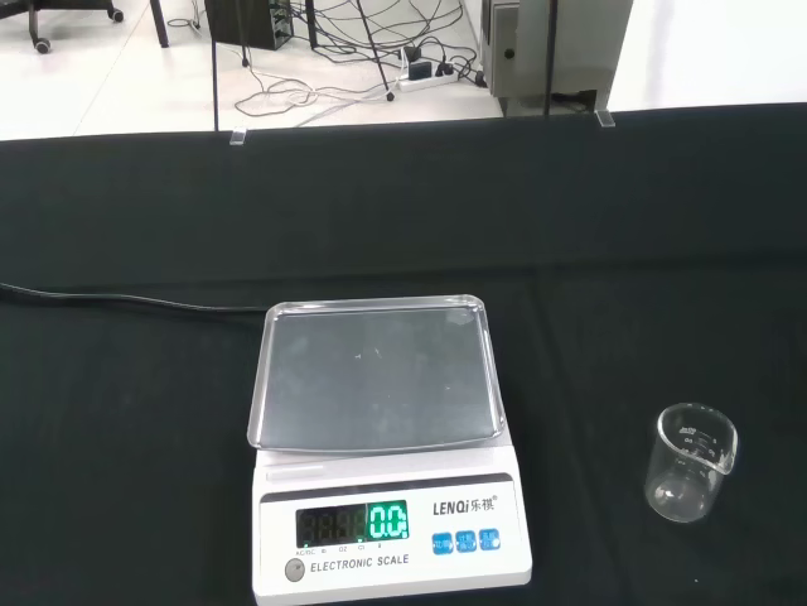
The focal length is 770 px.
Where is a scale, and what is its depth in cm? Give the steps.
Pixel: (387, 485)
Endpoints: (257, 455), (510, 442)
Span in the image = sqrt((510 - 257)^2 + (455 - 442)^2) = 253 px
Real span: about 18.3 cm
Depth = focal length * real span / span in the image = 770 * 18.3 / 253 = 55.7 cm
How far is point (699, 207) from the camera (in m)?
0.888
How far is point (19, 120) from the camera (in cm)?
266.7
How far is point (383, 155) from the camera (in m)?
0.985
